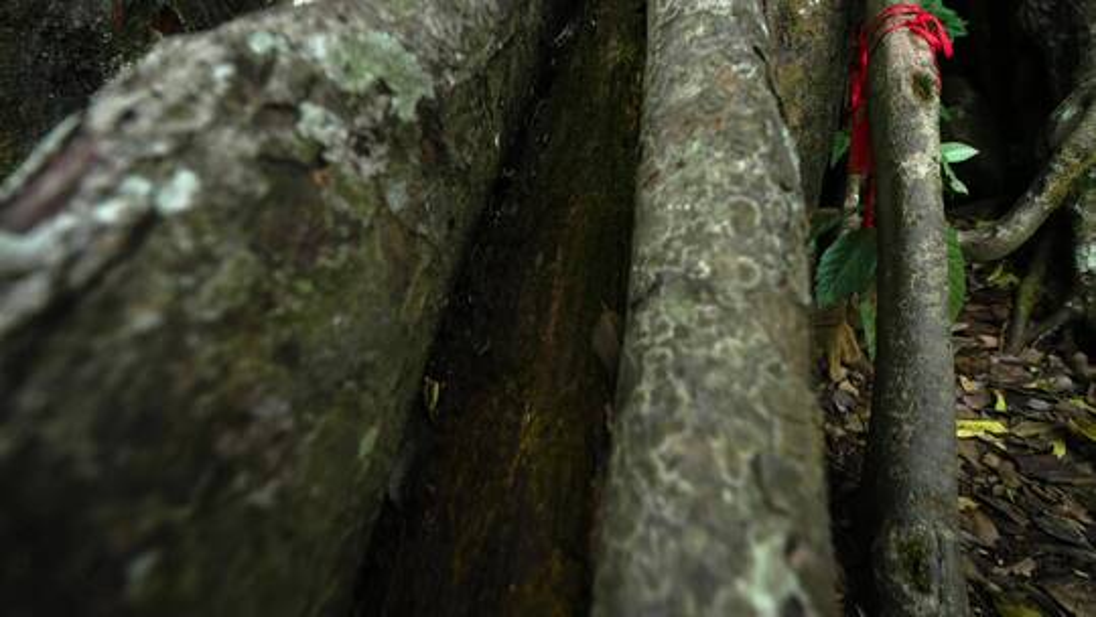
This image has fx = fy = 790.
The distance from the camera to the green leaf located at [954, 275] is 97.9 centimeters.
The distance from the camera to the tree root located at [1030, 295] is 135.5 centimeters.
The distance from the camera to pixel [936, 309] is 83.2 centimeters.
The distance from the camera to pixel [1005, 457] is 113.3 centimeters.
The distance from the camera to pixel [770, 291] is 58.3 centimeters.
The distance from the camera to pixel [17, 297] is 44.0 centimeters.
